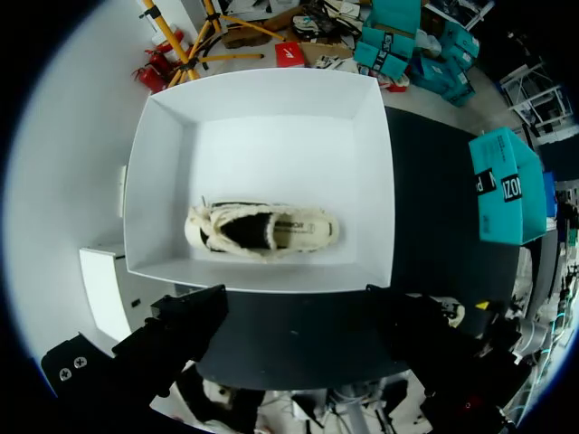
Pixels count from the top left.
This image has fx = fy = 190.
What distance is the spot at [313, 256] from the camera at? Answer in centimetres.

34.4 centimetres

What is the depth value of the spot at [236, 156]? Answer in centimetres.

34.1 centimetres

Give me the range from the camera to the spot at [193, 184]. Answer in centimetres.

34.1 centimetres

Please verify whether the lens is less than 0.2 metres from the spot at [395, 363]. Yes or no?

No

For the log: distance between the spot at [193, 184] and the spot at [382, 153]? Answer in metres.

0.341 metres

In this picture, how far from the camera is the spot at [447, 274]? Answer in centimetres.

34.7 centimetres

